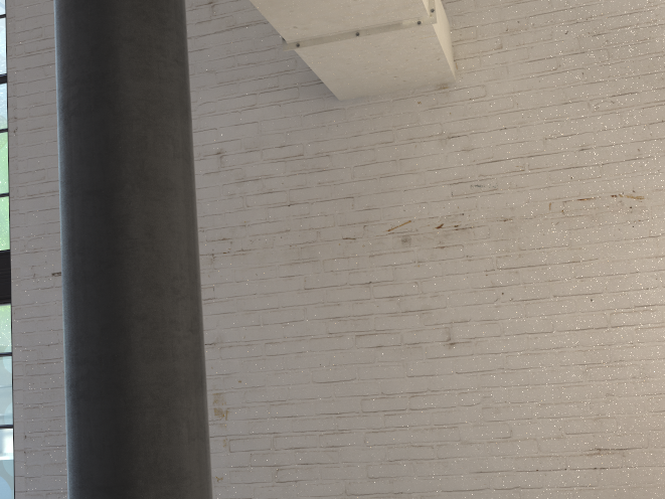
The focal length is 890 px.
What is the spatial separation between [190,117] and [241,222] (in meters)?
1.15

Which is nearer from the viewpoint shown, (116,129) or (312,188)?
(116,129)

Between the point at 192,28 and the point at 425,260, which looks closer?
the point at 425,260

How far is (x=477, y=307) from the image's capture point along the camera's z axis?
4.24 meters

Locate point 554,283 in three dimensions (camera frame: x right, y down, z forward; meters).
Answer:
(1.02, 0.15, 4.17)

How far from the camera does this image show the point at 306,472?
436 cm

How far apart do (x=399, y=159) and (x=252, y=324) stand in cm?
111

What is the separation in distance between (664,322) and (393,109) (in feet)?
5.25

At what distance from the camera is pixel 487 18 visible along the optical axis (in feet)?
14.4

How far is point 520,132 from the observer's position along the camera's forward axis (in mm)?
4282

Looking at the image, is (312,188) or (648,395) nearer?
(648,395)

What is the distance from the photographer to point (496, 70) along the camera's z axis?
171 inches

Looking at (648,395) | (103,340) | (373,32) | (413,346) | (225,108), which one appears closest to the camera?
(103,340)

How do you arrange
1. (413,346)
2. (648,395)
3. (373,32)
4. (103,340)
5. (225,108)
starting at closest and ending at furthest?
(103,340), (373,32), (648,395), (413,346), (225,108)

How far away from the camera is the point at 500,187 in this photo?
4276 mm

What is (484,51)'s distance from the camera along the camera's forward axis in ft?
14.3

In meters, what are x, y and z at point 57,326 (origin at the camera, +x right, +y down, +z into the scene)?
(-1.49, 0.42, 4.79)

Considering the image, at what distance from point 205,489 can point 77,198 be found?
1.16 metres

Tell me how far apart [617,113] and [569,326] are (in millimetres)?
1011

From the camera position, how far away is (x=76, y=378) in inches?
125

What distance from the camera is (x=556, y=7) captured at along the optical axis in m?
4.31

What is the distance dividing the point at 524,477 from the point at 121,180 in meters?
2.25

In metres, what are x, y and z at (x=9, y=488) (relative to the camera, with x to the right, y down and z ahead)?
(-1.86, 1.38, 5.11)
